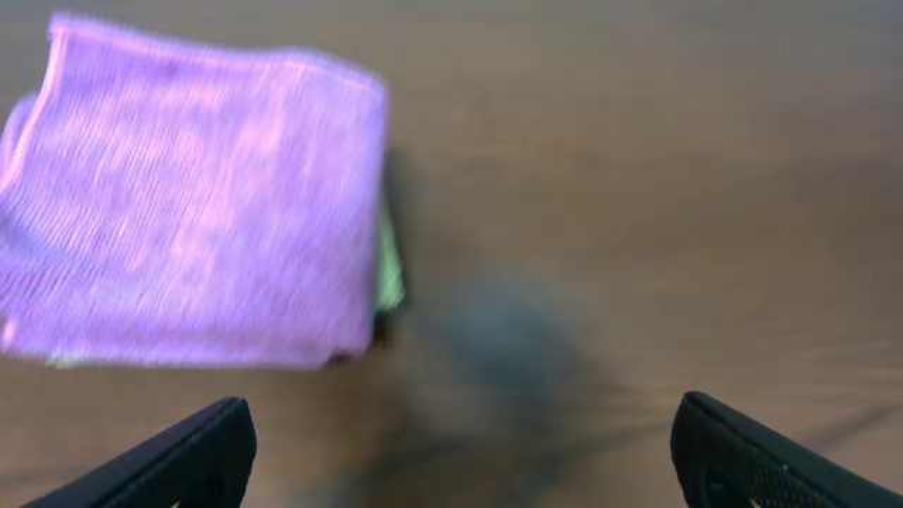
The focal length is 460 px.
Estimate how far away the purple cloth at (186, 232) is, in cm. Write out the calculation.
True size: about 14.1 cm
Edges: (177, 366), (199, 45)
Apparent size = sqrt((199 - 177)^2 + (366 - 45)^2) = 322 px
Distance from the camera = focal length * true size / apparent size = 460 * 14.1 / 322 = 20.1 cm
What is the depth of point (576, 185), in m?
0.315
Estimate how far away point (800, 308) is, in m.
0.264
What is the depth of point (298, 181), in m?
0.192
